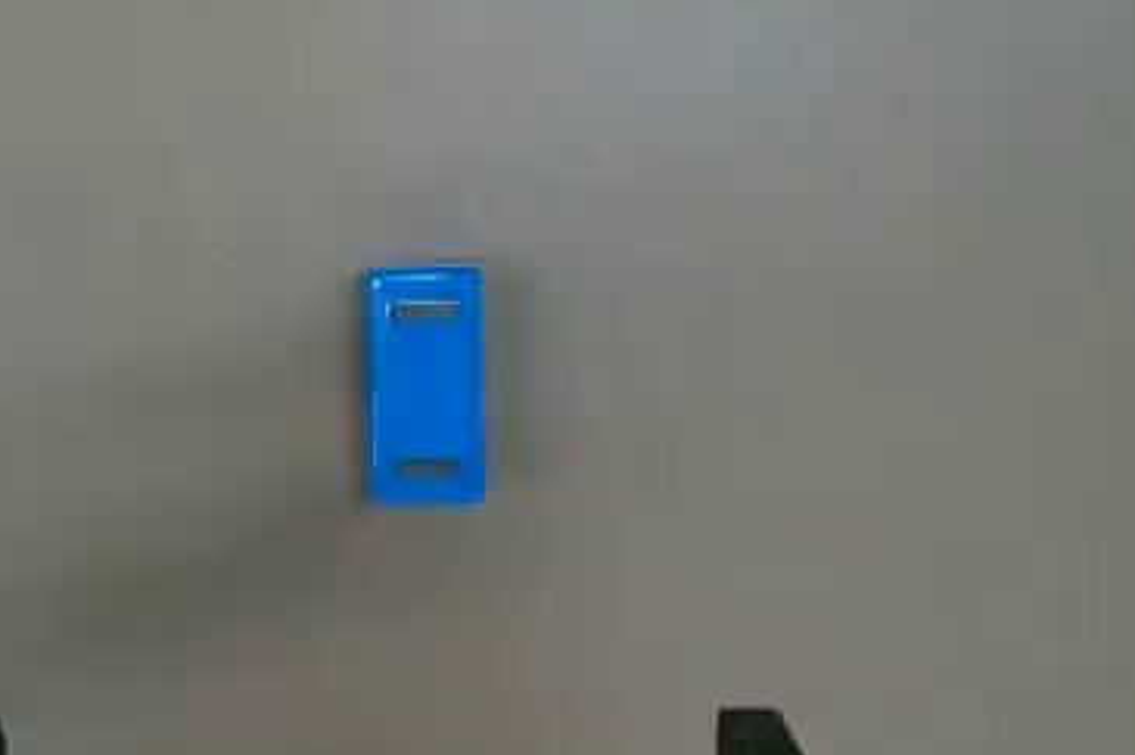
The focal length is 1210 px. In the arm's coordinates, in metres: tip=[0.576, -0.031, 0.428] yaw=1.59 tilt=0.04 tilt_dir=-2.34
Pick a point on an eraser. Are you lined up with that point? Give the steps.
Eraser: pixel (427, 380)
Going straight down, the gripper lands at: (447, 343)
Error right in the picture ≈ -0.008 m
Error up in the picture ≈ -0.017 m
Picture right, in the arm's axes = (cos(yaw), sin(yaw)) = (cos(1.59), sin(1.59)) = (-0.019, 1.000)
Picture up, in the arm's axes = (-sin(yaw), cos(yaw)) = (-1.000, -0.019)
Move = error right × picture right + error up × picture up = -0.008 × (-0.019, 1.000) + (-0.017) × (-1.000, -0.019) = (0.017, -0.008) m
Goal = tip + move = (0.576, -0.031) + (0.017, -0.008) = (0.593, -0.039) m
Length of the move = √(0.017² + (-0.008)²) = 0.019 m
Lined up (within 0.02 m)? 0.019 < 0.02, so yes
